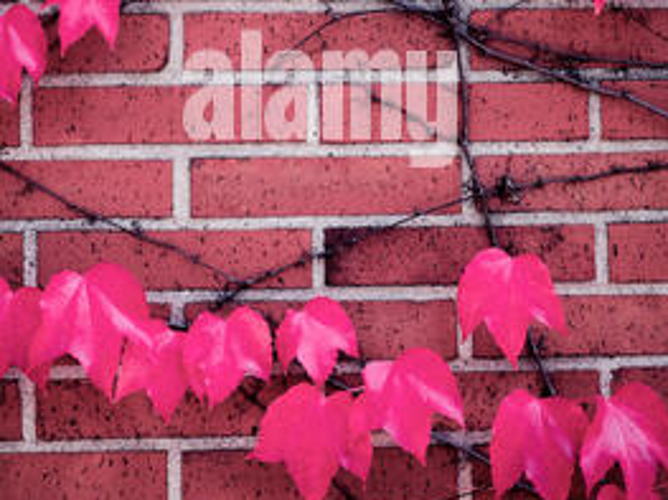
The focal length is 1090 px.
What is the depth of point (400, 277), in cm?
92.0
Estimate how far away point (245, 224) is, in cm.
91.7
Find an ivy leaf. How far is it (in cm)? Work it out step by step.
Position in the image: (92, 321)
Edges: (44, 364), (128, 272)
Span in the image = √((128 - 44)² + (364 - 272)²) = 125 px
True span ≈ 9.9 cm
Distance from the camera = focal length · true span / span in the image = 1090 · 9.9 / 125 = 86.3 cm
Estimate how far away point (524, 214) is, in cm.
92.3
